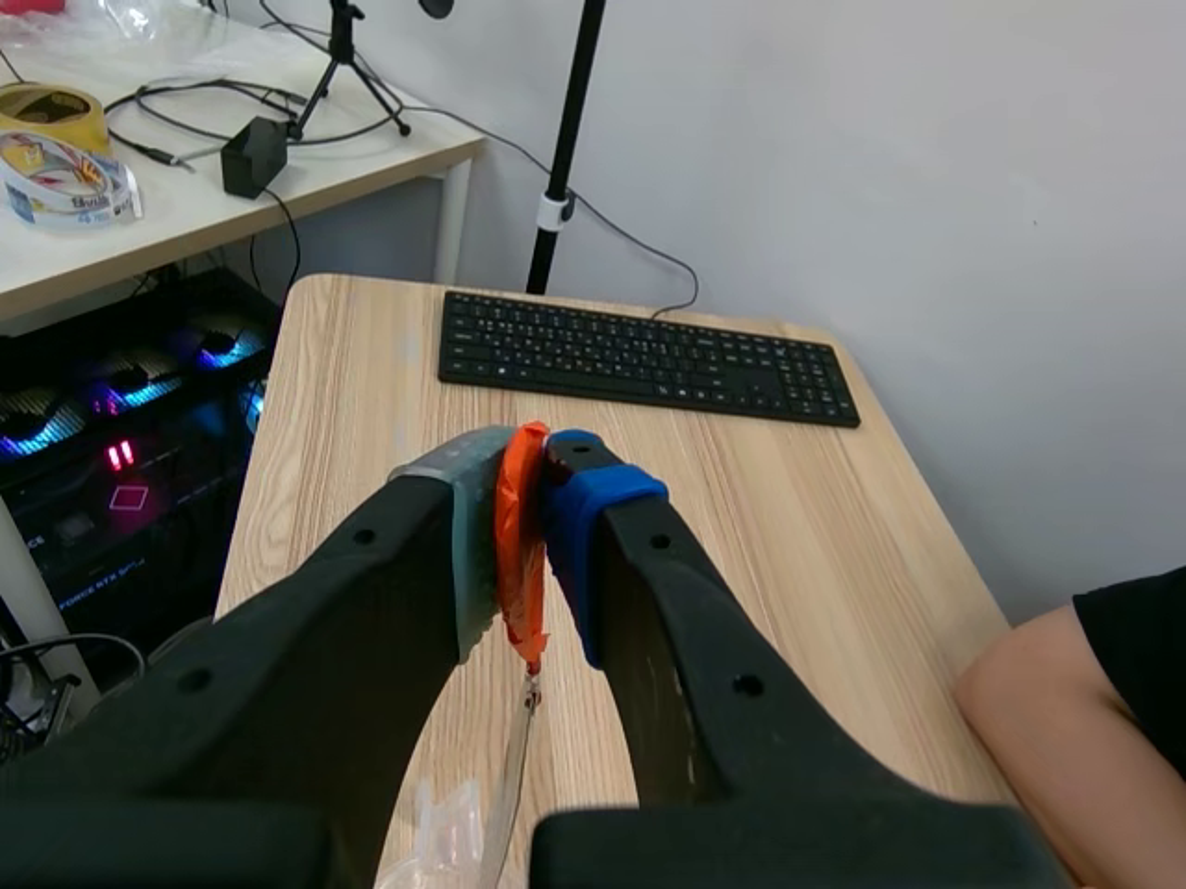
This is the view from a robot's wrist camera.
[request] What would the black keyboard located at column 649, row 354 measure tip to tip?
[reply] roughly 0.411 meters
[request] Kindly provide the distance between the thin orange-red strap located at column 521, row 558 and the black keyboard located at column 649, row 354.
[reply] roughly 0.597 meters
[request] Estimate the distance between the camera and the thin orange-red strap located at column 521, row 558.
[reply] roughly 0.118 meters
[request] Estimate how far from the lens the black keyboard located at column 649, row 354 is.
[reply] roughly 0.704 meters
